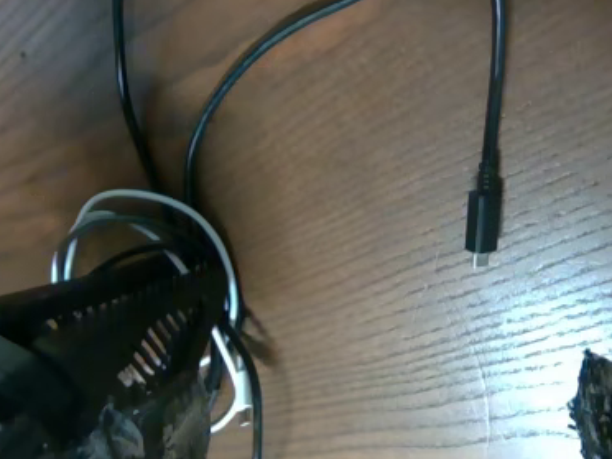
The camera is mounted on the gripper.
the black plug near (484, 198) L/R:
right
camera range to the black plug near (484, 198):
19 centimeters
